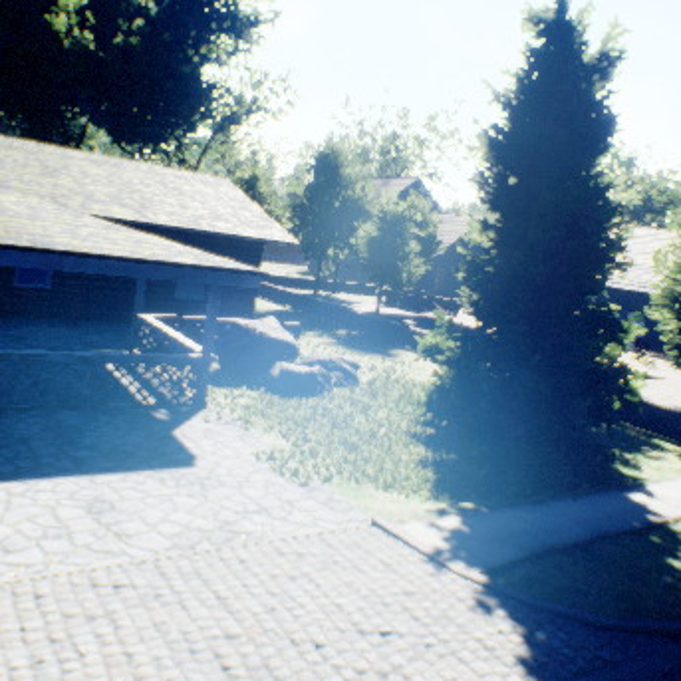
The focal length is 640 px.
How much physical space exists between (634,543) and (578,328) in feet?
17.9

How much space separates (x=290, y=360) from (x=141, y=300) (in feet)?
14.2

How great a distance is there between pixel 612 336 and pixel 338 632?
9397 millimetres

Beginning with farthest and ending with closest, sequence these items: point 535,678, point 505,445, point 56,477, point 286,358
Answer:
point 286,358, point 505,445, point 56,477, point 535,678

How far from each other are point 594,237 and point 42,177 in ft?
55.0

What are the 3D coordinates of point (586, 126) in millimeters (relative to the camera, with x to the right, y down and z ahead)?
(5327, -4660, 13351)

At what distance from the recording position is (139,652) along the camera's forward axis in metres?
5.66

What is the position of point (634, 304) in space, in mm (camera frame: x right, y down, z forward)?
(18059, -2304, 38692)

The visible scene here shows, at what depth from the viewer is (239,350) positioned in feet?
52.3

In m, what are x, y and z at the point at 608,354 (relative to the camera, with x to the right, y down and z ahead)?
(5.97, 0.26, 14.10)

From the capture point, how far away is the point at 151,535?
7794 mm

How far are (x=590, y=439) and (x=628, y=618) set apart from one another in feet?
27.8

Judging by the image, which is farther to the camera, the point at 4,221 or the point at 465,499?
the point at 4,221

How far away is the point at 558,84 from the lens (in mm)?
13685

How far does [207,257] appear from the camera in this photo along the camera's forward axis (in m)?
12.5

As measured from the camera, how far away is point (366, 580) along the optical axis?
24.2 ft

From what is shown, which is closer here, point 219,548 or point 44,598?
point 44,598

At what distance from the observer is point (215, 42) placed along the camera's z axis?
58.3 m

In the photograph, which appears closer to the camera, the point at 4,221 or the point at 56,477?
the point at 56,477

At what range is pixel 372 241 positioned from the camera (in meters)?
27.6

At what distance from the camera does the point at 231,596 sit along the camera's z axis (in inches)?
264

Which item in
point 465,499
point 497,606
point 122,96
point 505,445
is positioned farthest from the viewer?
point 122,96

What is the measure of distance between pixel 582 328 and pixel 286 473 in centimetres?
681
